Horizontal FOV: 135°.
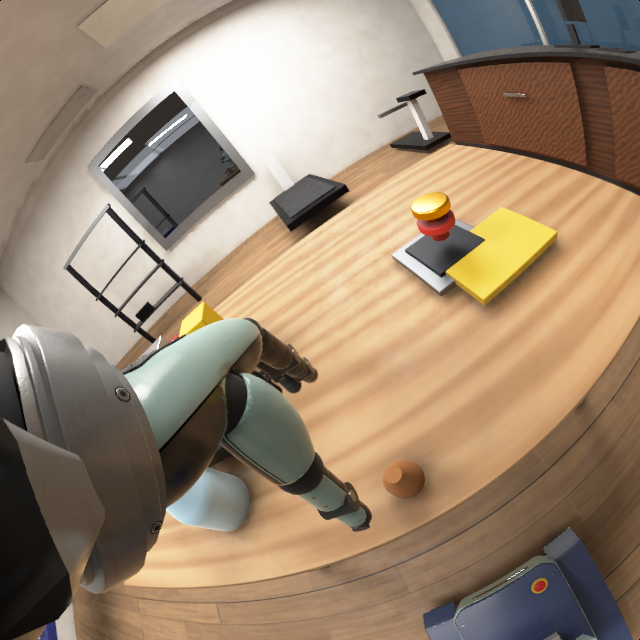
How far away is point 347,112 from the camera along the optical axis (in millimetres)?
3114

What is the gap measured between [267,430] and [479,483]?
0.776 ft

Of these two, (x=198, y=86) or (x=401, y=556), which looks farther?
(x=198, y=86)

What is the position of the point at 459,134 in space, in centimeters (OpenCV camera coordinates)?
(149.3, -198.5, 217.4)

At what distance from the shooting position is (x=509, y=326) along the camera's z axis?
10.86 inches

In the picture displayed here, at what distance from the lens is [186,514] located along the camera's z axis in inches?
9.40

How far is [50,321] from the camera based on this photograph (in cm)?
325.3

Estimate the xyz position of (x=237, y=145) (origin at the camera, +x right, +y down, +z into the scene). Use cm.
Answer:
(-110.4, -233.5, 301.4)

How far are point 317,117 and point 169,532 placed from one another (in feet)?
13.849

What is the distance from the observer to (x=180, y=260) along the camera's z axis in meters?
3.664

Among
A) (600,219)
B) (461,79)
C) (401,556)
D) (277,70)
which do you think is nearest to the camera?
(600,219)

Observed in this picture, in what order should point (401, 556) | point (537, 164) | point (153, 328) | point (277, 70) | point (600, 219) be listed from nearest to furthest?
point (600, 219)
point (537, 164)
point (401, 556)
point (277, 70)
point (153, 328)

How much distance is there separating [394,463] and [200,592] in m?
1.665

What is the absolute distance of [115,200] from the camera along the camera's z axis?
2.815 meters

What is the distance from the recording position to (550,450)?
630 millimetres

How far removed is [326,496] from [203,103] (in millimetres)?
4064

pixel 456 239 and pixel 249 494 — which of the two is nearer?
pixel 249 494

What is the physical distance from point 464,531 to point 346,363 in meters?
0.837

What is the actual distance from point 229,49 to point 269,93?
910 millimetres

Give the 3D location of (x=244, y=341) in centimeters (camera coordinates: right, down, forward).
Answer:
(-3.1, 0.9, 10.9)

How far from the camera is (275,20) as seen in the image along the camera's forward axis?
2.010 metres

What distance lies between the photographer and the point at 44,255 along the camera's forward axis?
8.814ft
